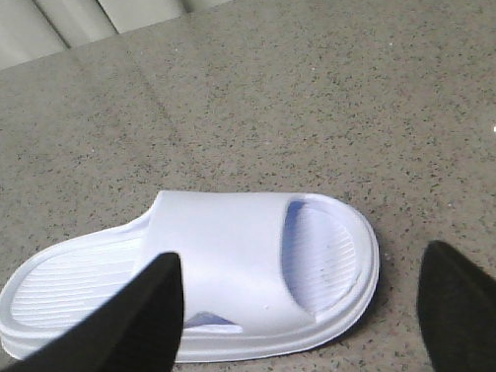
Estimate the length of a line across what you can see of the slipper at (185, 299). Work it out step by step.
True span ≈ 9.3 cm
Edges: (185, 361), (187, 193)
Apparent span = sqrt((187 - 185)^2 + (361 - 193)^2) = 168 px
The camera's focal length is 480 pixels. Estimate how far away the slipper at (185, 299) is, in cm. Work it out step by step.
Distance = focal length * true span / apparent span = 480 * 9.3 / 168 = 26.6 cm
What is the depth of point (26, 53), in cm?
65.8
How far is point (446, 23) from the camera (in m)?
0.436
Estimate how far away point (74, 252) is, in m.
0.326
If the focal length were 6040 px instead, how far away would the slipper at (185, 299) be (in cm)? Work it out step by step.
Distance = focal length * true span / apparent span = 6040 * 9.3 / 168 = 334.4 cm
